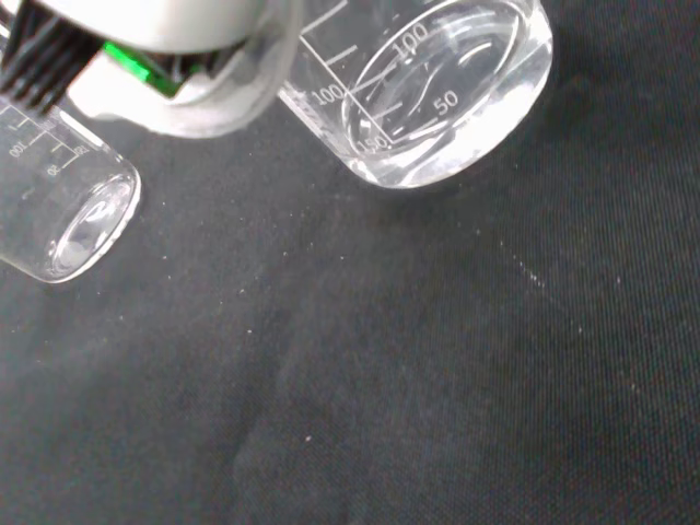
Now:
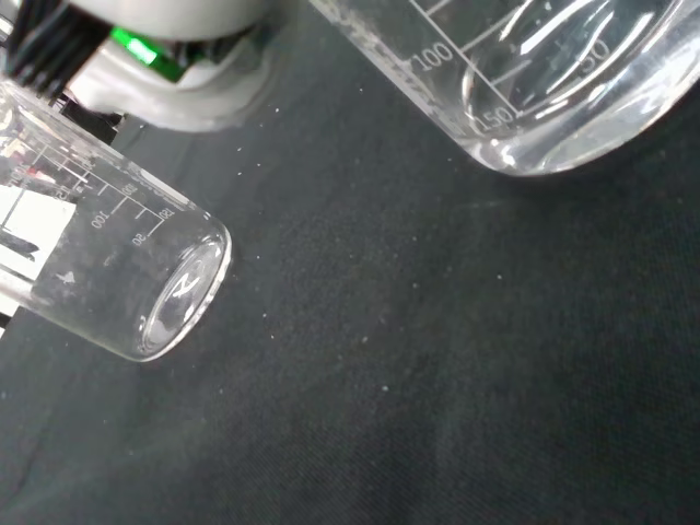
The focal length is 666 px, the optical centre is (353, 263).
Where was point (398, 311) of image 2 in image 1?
[269, 272]
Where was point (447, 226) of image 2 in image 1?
[315, 209]
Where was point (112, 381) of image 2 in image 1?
[21, 295]
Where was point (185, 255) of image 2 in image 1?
[96, 189]
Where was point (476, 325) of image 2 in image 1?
[320, 291]
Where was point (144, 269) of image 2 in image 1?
[59, 202]
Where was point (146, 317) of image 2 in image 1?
[56, 243]
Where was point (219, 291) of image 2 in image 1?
[126, 229]
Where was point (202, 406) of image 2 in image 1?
[104, 328]
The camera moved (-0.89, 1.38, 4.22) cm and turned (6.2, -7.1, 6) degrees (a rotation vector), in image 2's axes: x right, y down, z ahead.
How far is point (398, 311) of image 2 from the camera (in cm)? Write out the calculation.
Same point in image 1: (269, 272)
Lens distortion: small
Corrected for the turn = (269, 272) rotated by (-6.2, 7.1, -6) degrees = (357, 349)
Parallax in x = 357 − 398 = -41 px
Pixels from centre = 357 − 353 = 4 px
Depth = (focal length × move right − pixels from centre × move ahead) ÷ parallax = (666 × (-0.89) − 4 × 4.22) ÷ (-41) = (-592.74 − 16.88) ÷ (-41) = -609.62 ÷ (-41) = 14.9 cm
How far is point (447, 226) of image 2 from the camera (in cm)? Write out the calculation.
Same point in image 1: (315, 209)
Lens distortion: small
Corrected for the turn = (315, 209) rotated by (-6.2, 7.1, -6) degrees = (396, 281)
Parallax in y = 281 − 226 = 55 px
Pixels from centre = 281 − 263 = 18 px
Depth = (focal length × move down − pixels from centre × move ahead) ÷ parallax = (666 × 1.38 − 18 × 4.22) ÷ 55 = (919.08 − 75.96) ÷ 55 = 843.12 ÷ 55 = 15.3 cm
